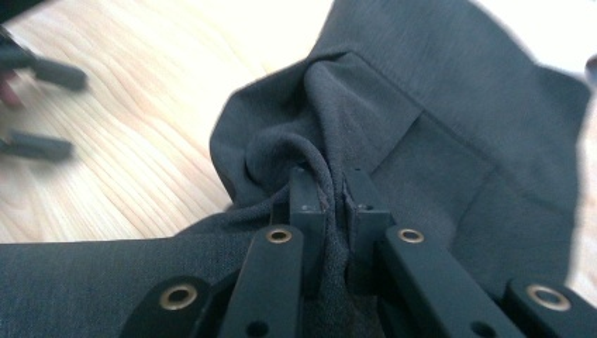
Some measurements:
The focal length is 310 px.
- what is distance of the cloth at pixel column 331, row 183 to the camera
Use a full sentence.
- The estimated depth of the cloth at pixel column 331, row 183 from the camera is 9.9 centimeters.
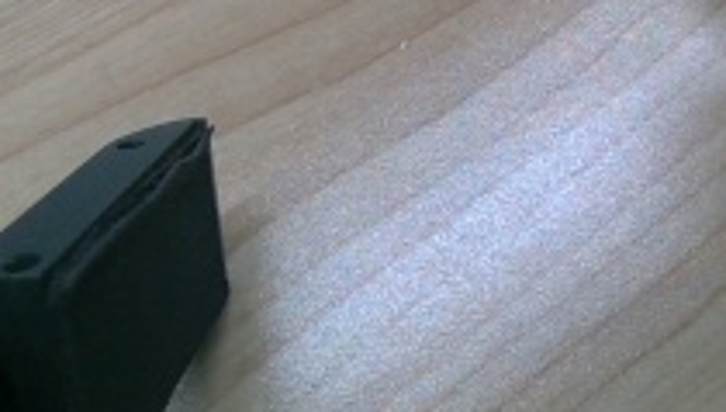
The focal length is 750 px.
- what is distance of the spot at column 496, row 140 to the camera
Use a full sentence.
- The estimated depth of the spot at column 496, row 140 from the camera is 11.0 centimeters.
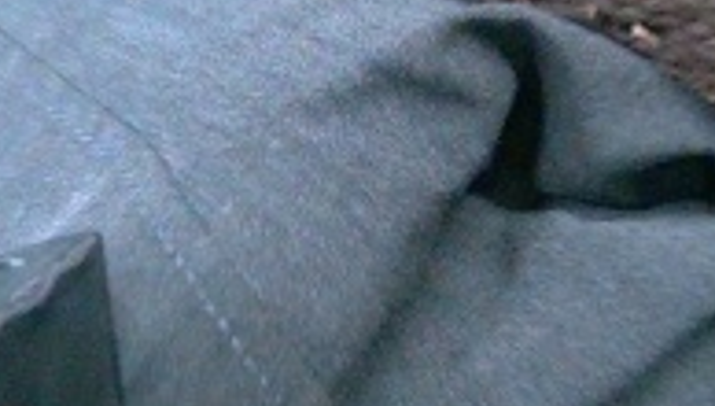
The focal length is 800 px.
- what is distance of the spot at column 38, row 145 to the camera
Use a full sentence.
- The estimated depth of the spot at column 38, row 145 from the camera is 16.3 centimeters.
